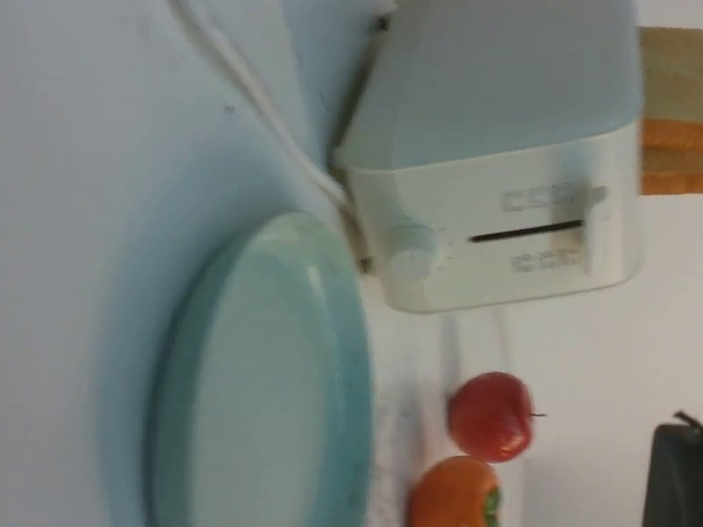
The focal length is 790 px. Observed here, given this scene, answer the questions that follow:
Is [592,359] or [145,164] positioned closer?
[145,164]

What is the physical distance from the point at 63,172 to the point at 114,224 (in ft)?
0.09

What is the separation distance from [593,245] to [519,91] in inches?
3.55

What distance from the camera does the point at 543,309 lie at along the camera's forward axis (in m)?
0.95

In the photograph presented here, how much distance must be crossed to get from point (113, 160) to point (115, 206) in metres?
0.01

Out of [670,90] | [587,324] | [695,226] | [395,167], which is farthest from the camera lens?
[587,324]

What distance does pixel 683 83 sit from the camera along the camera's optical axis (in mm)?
455

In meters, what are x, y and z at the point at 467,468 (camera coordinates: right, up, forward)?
(0.084, -0.150, 0.570)

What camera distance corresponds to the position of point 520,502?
111.0 centimetres

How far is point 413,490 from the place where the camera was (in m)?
0.58

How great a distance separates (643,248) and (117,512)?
0.31 meters

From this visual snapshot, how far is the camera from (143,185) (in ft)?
0.88

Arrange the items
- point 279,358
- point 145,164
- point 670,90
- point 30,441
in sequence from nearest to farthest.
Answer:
point 30,441 < point 145,164 < point 279,358 < point 670,90

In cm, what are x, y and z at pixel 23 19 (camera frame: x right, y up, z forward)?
(-8.5, 6.3, 21.9)

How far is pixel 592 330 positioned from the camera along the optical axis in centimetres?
95.0

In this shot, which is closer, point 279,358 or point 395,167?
point 279,358

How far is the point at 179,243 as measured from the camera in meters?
0.29

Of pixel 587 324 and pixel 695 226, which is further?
pixel 587 324

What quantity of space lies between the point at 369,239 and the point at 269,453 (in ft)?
0.48

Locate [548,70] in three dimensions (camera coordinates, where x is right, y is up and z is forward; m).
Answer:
(0.106, 0.104, 0.421)

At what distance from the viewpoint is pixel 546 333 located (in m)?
0.97

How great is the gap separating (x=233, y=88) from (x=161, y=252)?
91 mm

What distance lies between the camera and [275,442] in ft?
1.15
